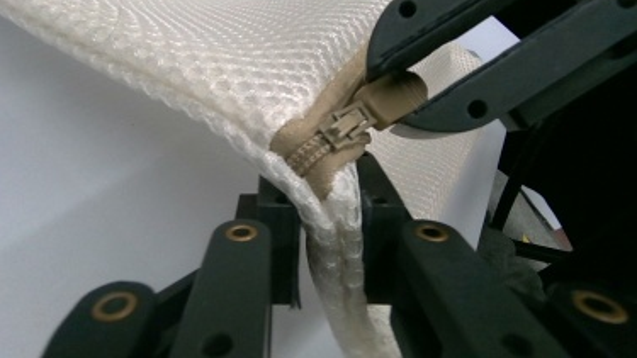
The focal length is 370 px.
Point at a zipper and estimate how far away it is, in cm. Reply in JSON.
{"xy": [389, 97], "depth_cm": 7.1}
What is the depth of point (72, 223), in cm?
10.5
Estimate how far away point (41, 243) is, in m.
0.10
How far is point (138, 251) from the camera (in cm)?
10.8
